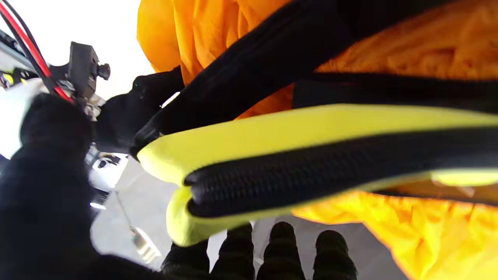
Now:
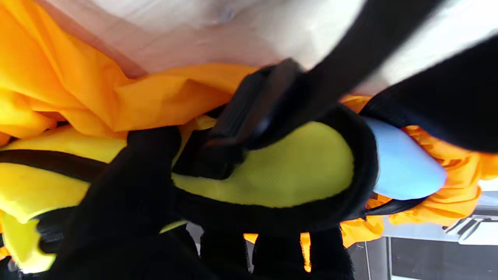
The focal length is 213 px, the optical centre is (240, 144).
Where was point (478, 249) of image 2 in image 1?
out of view
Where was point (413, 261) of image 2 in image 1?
out of view
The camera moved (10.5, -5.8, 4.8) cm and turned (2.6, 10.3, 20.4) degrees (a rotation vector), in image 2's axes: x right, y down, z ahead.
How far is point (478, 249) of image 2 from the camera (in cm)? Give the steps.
Same point in image 1: out of view, so can't triangulate
Estimated depth ≈ 31.2 cm
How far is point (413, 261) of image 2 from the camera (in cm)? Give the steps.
Same point in image 1: out of view, so can't triangulate
Estimated depth ≈ 34.5 cm
